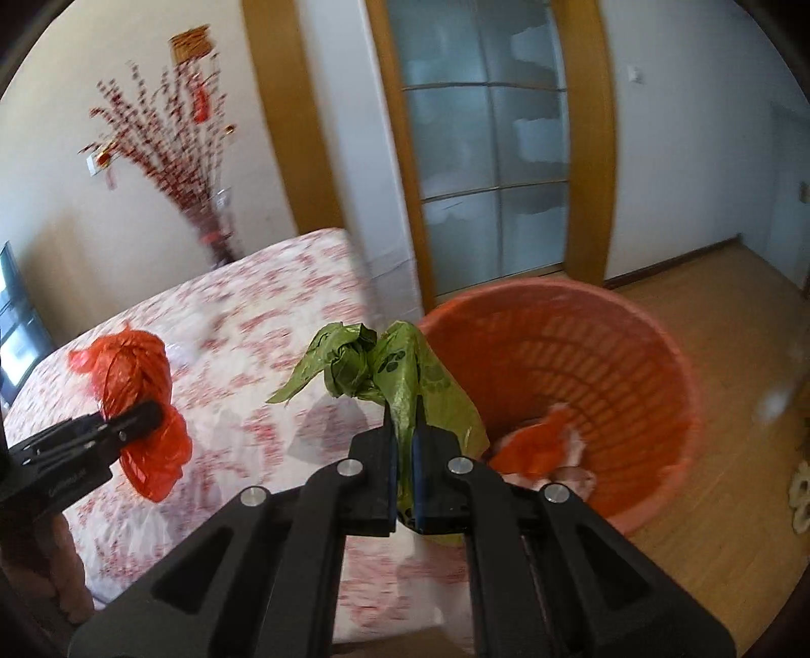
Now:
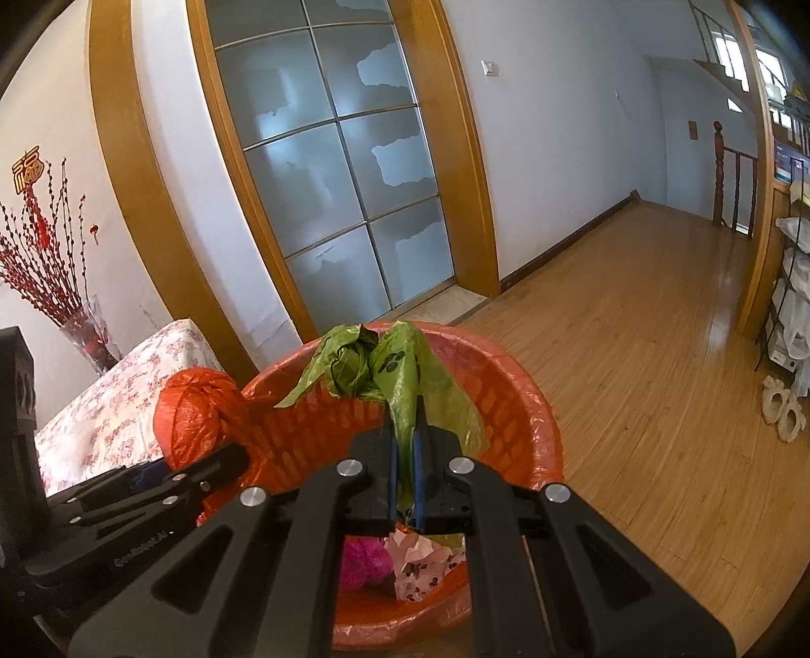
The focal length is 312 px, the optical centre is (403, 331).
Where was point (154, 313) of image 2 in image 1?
[278, 221]
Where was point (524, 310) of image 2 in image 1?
hidden
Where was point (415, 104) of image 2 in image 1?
[561, 89]
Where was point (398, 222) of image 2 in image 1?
[524, 196]
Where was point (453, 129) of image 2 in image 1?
[594, 123]
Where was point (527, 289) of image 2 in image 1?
[626, 296]
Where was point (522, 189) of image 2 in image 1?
[644, 198]
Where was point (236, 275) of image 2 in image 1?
[371, 204]
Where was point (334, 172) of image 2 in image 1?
[476, 133]
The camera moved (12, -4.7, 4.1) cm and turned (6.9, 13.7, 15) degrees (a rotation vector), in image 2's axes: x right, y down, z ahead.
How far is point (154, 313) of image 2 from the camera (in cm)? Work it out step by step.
Match in image 1: (278, 221)
Lens distortion: too large to triangulate
Depth ≈ 74.4 cm
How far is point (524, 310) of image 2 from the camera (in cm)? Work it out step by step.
Match in image 1: hidden, so can't triangulate
Depth ≈ 149.8 cm
